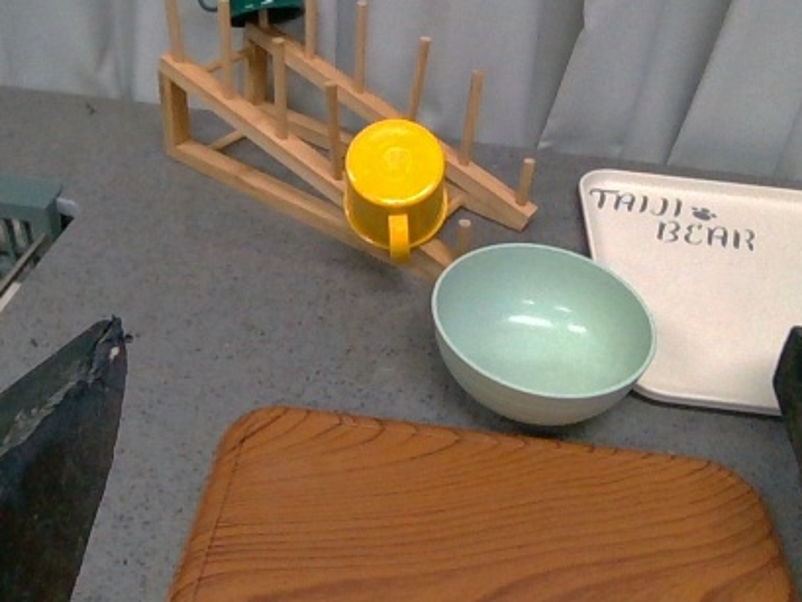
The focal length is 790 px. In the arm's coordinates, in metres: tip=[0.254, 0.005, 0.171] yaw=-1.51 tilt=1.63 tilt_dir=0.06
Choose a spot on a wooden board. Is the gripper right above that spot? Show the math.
Wooden board: at (357, 540)
Going straight down, the gripper lands: below the picture
Error right in the picture ≈ -0.009 m
Error up in the picture ≈ 0.196 m
Picture right, in the arm's axes = (cos(yaw), sin(yaw)) = (cos(-1.51), sin(-1.51)) = (0.061, -0.998)
Picture up, in the arm's axes = (-sin(yaw), cos(yaw)) = (0.998, 0.061)
Move = error right × picture right + error up × picture up = -0.009 × (0.061, -0.998) + 0.196 × (0.998, 0.061) = (0.195, 0.021) m
Goal = tip + move = (0.254, 0.005) + (0.195, 0.021) = (0.449, 0.026) m
Distance to move = √(0.195² + 0.021²) = 0.196 m
Lined up (within 0.02 m)? 0.196 ≥ 0.02, so no
